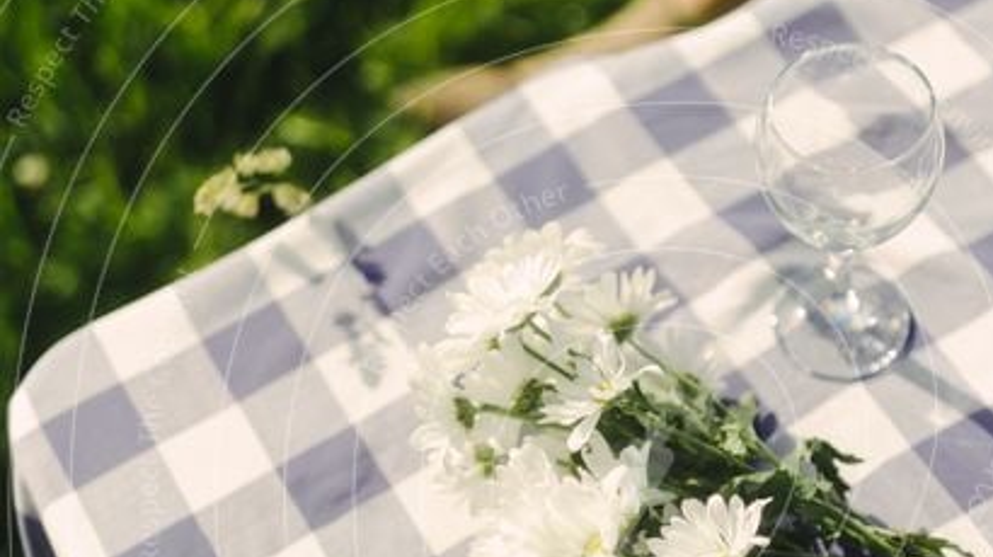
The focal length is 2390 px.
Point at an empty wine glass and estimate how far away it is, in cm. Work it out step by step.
Pixel: (846, 197)
Edge pixels: (836, 381), (856, 42)
Size in pixels = √((856 − 836)² + (381 − 42)²) = 340 px
Physical size ≈ 15.2 cm
Depth = focal length × physical size ÷ size in pixels = 2390 × 15.2 ÷ 340 = 106.8 cm
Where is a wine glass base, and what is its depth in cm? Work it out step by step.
Pixel: (841, 323)
Edge pixels: (776, 311), (909, 337)
Size in pixels = √((909 − 776)² + (337 − 311)²) = 136 px
Physical size ≈ 6.2 cm
Depth = focal length × physical size ÷ size in pixels = 2390 × 6.2 ÷ 136 = 109.0 cm
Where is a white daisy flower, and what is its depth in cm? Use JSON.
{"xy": [553, 536], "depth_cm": 88.6}
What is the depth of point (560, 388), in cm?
91.7
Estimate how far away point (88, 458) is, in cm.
108.1
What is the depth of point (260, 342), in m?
1.10
